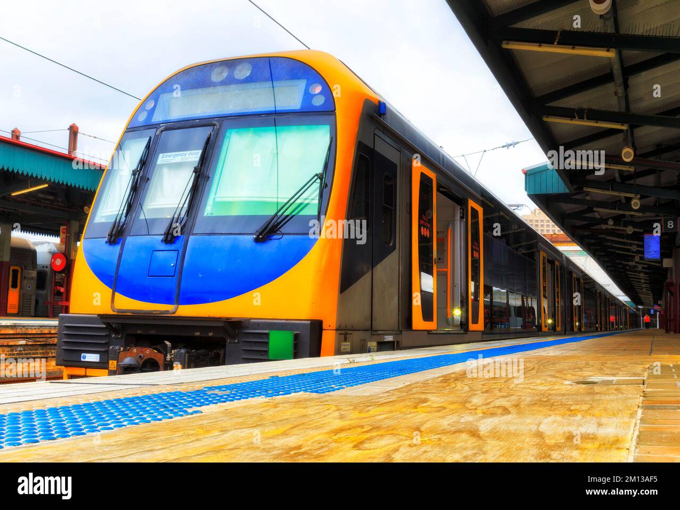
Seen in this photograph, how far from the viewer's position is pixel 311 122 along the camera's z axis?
17.6 feet

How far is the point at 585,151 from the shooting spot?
12.8 meters

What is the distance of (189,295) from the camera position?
203 inches

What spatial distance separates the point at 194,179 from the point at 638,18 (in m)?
5.69

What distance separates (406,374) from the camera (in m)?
3.25

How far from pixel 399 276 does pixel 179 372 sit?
3408mm

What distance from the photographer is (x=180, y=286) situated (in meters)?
5.19

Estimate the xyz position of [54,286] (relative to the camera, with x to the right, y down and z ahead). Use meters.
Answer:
(-8.64, 0.94, 18.67)

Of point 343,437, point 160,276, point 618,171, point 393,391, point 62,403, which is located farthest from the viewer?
point 618,171

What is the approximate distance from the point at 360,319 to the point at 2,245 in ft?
61.0

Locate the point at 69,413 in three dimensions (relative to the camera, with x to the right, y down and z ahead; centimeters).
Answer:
(-79, 46, 179)

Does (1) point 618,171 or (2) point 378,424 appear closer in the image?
(2) point 378,424

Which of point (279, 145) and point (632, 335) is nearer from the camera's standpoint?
point (279, 145)

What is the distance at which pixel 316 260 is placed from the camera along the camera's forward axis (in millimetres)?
4909

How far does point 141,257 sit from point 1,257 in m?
17.6

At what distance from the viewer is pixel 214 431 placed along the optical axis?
1.42 meters

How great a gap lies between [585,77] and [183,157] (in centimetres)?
653

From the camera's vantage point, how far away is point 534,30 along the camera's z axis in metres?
7.69

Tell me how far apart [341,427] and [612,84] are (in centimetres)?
958

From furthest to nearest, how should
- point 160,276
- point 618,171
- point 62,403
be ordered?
point 618,171 > point 160,276 > point 62,403

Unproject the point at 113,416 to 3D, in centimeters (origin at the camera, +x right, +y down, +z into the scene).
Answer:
(-63, 45, 172)

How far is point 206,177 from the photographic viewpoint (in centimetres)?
549

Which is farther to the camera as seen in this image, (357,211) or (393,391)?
(357,211)
